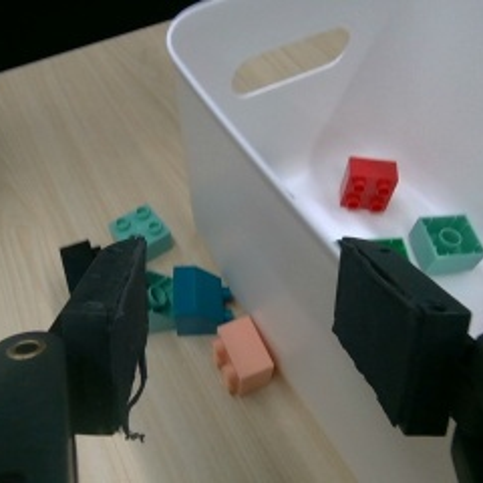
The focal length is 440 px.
1. Which way should I push the red brick at (369,184) to get it closer to the green brick at (447,242): right or left, from the camera's view?
right
2. If the arm swaps the places of the red brick at (369,184) and the green brick at (447,242), which way does the green brick at (447,242) travel in the image, left or right?
left
